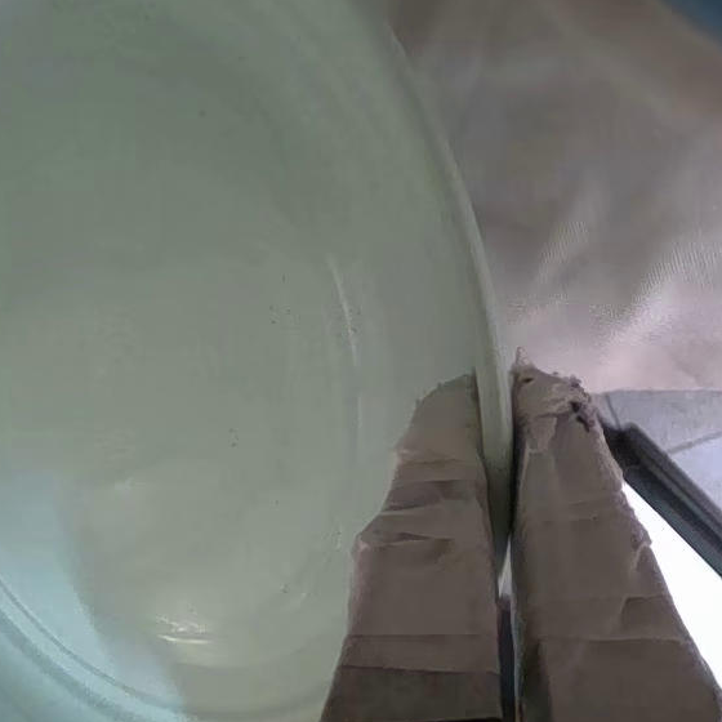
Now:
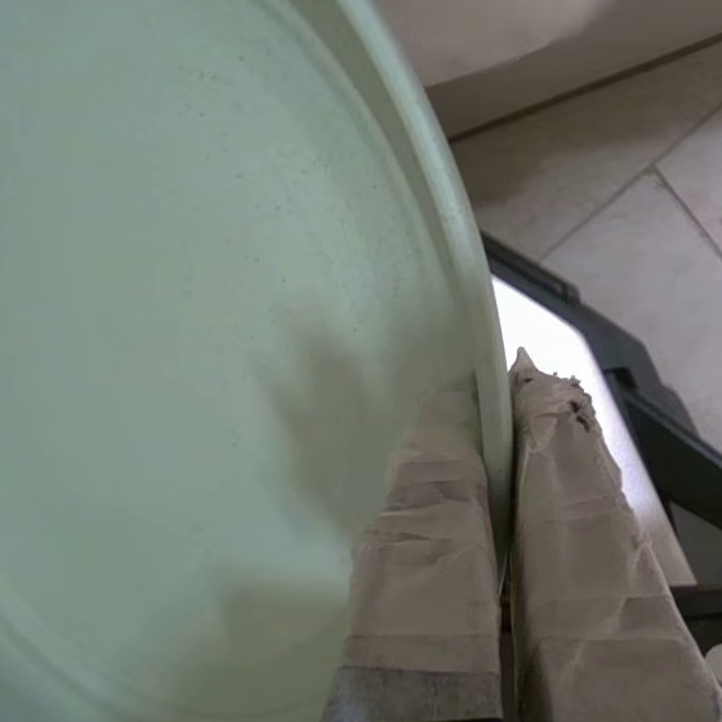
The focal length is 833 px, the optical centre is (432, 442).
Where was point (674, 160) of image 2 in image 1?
out of view
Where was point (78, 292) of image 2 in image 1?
out of view
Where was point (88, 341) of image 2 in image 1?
out of view
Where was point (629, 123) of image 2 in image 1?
out of view
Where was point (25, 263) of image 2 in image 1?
out of view
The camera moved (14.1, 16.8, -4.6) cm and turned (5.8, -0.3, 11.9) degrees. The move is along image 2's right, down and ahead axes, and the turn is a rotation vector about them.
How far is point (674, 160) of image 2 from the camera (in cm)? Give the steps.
Match in image 1: out of view, so can't triangulate
Depth ≈ 64.8 cm
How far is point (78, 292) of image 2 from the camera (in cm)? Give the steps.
Match in image 1: out of view, so can't triangulate
Depth ≈ 18.3 cm
